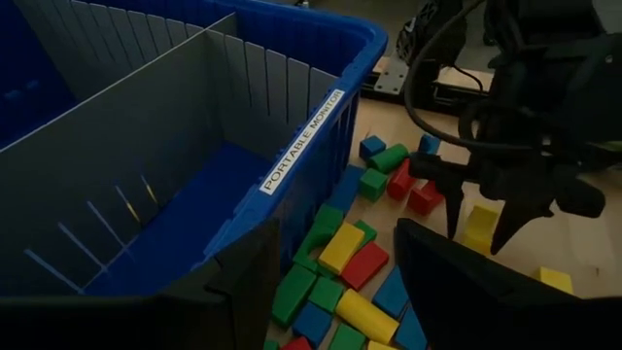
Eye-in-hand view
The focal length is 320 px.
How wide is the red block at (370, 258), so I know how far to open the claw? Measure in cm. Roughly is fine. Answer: Looks like 3 cm.
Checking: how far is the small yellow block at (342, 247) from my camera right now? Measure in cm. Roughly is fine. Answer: 37 cm.
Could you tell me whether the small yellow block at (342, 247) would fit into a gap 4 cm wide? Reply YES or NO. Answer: YES
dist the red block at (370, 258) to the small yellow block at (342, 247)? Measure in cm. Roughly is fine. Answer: Roughly 4 cm.
